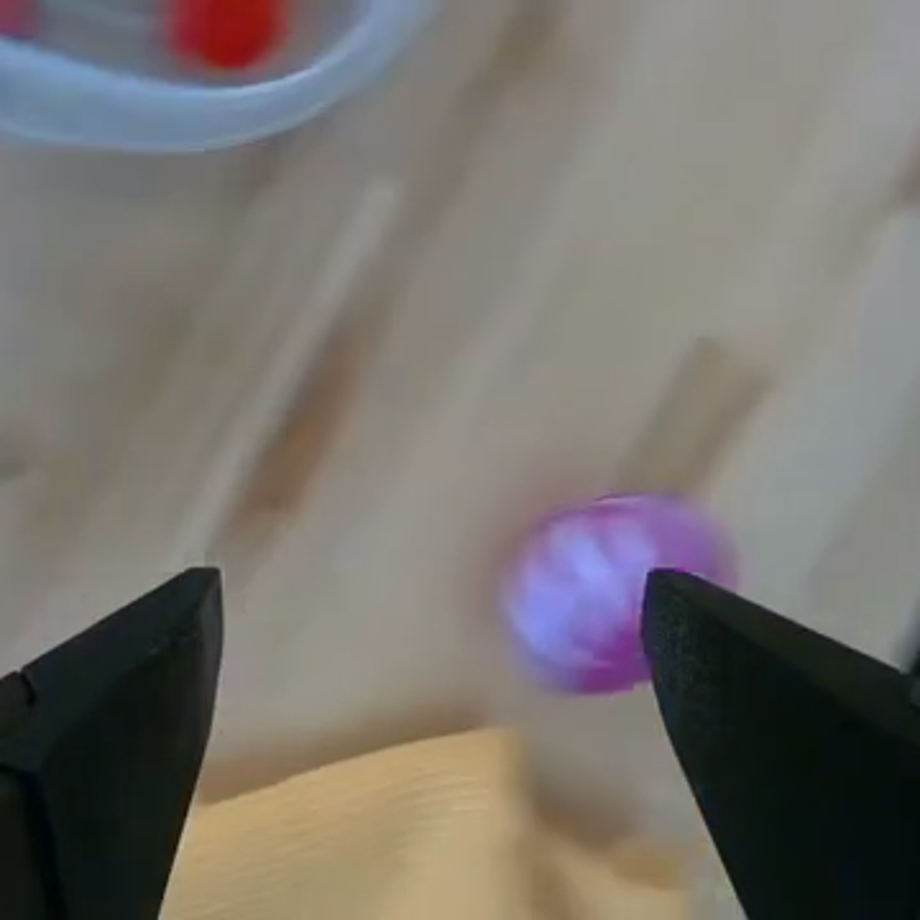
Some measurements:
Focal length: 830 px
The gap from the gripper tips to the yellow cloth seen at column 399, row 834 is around 12.1cm.
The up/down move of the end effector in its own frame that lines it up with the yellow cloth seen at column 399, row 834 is 10.1cm down.
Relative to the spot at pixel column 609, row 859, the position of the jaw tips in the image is higher.
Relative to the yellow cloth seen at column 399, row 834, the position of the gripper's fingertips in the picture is higher.
